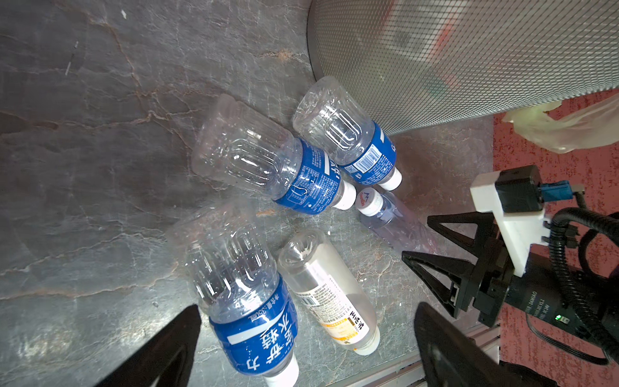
<question>In the approach direction, what's the distance between the fingertips and the white-and-orange-labelled bottle seen at x=328, y=291, in cm? Leave out the unit.</question>
<answer>8.2</answer>
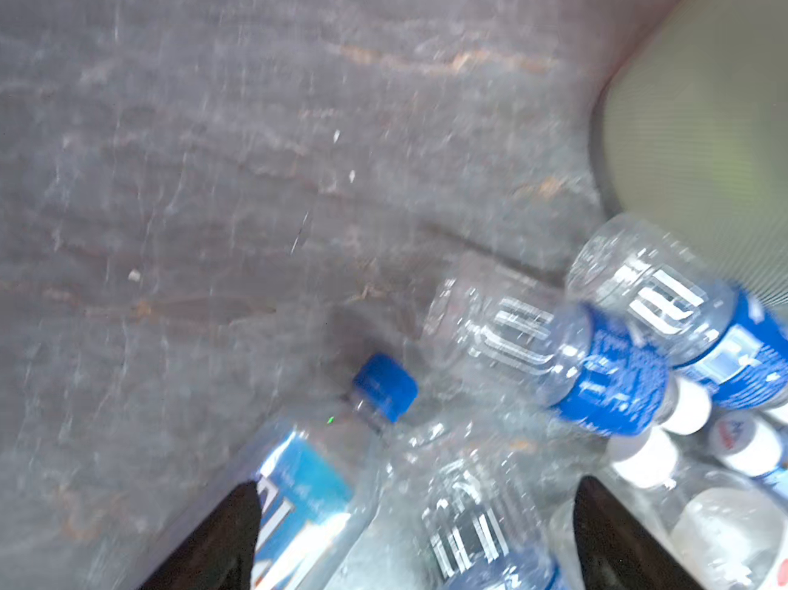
<question>In the approach direction, what's the distance between the fingertips and the blue-capped bottle seen at x=305, y=487, in cm? Leave out the unit.</question>
<answer>5.6</answer>
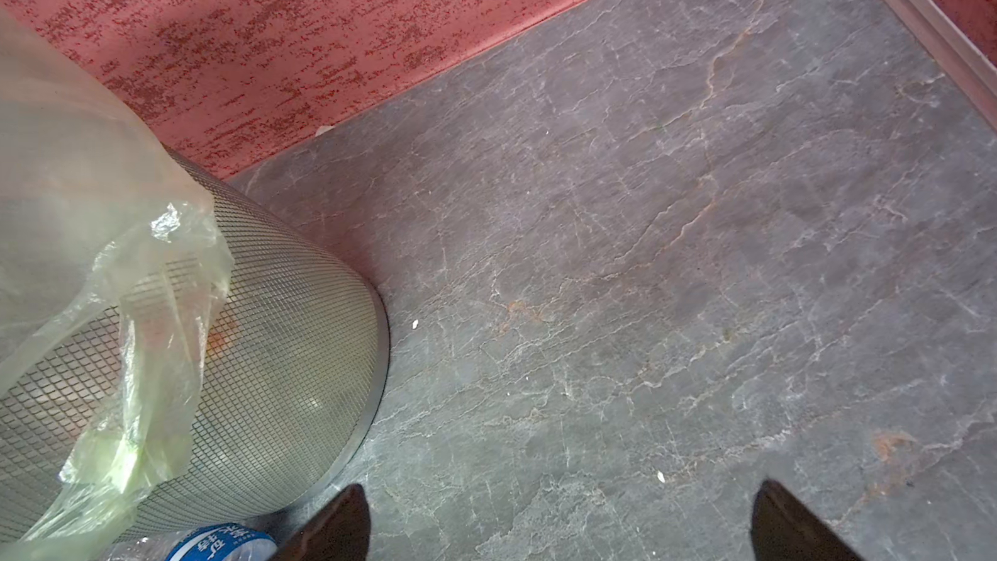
<question>In the approach direction, what's the distance between the fingertips and the crinkled translucent liner bag seen at x=89, y=228, in cm? Leave out the unit.</question>
<answer>9.3</answer>
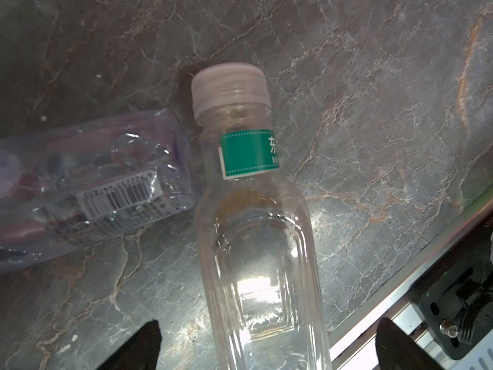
<question>In the approach direction, what's the distance between the fingertips and the crushed bottle seen at x=79, y=192, in cm? Leave out the unit.</question>
<answer>2.5</answer>
